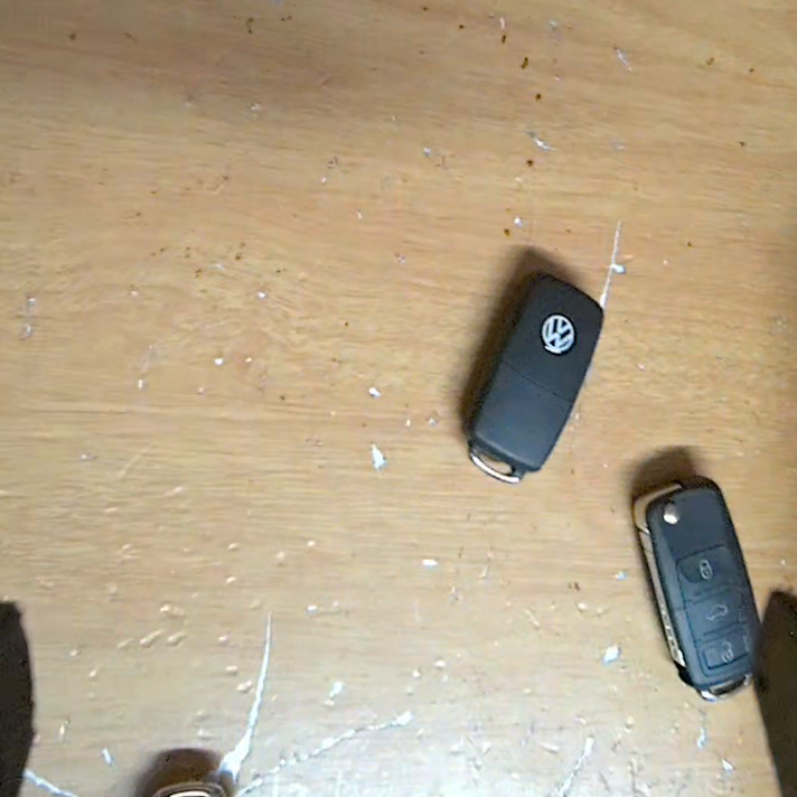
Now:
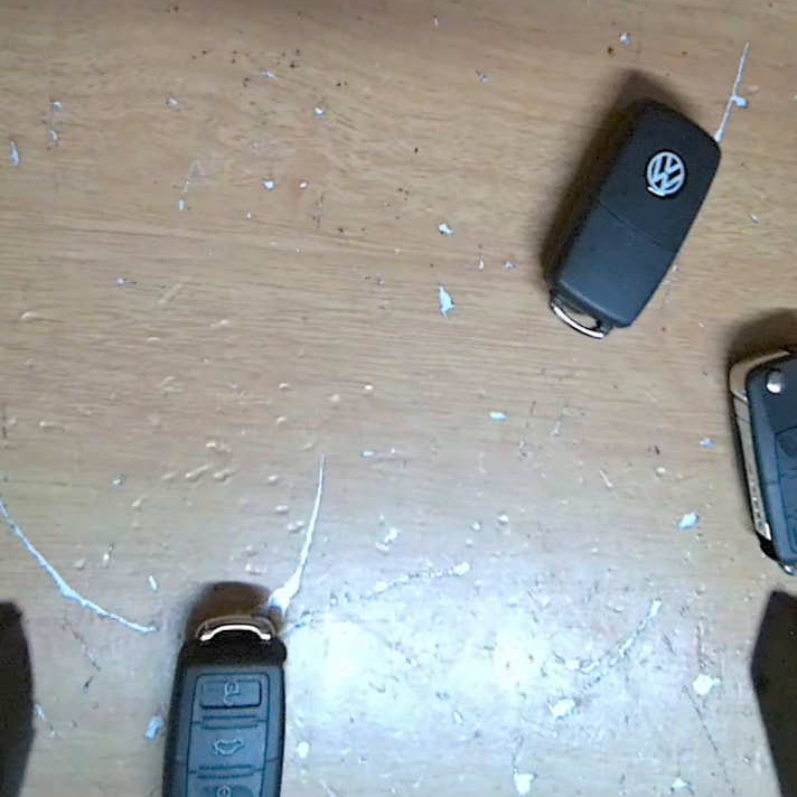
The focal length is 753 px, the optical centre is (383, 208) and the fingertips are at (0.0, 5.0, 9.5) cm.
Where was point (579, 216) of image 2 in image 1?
[488, 374]
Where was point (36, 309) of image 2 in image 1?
[4, 487]
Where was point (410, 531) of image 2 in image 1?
[353, 683]
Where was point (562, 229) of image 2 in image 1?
[475, 387]
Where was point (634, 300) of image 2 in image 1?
[541, 446]
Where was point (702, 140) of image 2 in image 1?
[586, 303]
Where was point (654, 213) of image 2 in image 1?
[551, 368]
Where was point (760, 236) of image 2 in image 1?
[648, 383]
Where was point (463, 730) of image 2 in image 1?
out of view
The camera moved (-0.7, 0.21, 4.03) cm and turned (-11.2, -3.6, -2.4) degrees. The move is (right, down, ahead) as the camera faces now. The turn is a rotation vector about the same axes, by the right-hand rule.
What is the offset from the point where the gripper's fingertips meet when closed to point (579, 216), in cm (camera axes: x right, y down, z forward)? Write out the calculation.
Same point in image 1: (488, 374)
Lens distortion: small
Corrected for the turn = (488, 374) rotated by (11.2, 3.6, 2.4) degrees = (530, 230)
Parallax in x = 530 - 579 = -49 px
Pixels from centre = 530 - 383 = 147 px
Depth = (focal length * move right - pixels from centre * move ahead) / parallax = (753 * (-0.7) - 147 * 4.03) / (-49) = (-527.1 - 592.41) / (-49) = -1119.51 / (-49) = 22.8 cm
Right of the camera = (x - centre x) * depth / focal length = (579 - 383) * 22.8 / 753 = 5.9 cm
Down from the camera = (y - centre y) * depth / focal length = (216 - 208) * 22.8 / 753 = 0.2 cm
Offset = (right, down, depth) - fingertips = (5.9, 0.2, 22.8) - (0.0, 5.0, 9.5) = (5.9, -4.8, 13.3) cm
Is that point where the fingertips would close? no
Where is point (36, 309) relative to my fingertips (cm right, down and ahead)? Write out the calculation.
Same point in image 1: (4, 487)
Lens distortion: small
Corrected for the turn = (4, 487) rotated by (11.2, 3.6, 2.4) degrees = (70, 310)
Parallax in x = 70 - 36 = 34 px
Pixels from centre = 70 - 383 = -313 px
Depth = (focal length * move right - pixels from centre * move ahead) / parallax = (753 * (-0.7) - (-313) * 4.03) / 34 = (-527.1 - (-1261.39)) / 34 = 734.29 / 34 = 21.6 cm
Right of the camera: about -10.0 cm
Down from the camera: about 2.7 cm
Offset = (right, down, depth) - fingertips = (-10.0, 2.7, 21.6) - (0.0, 5.0, 9.5) = (-10.0, -2.3, 12.1) cm
Is that point where the fingertips would close? no
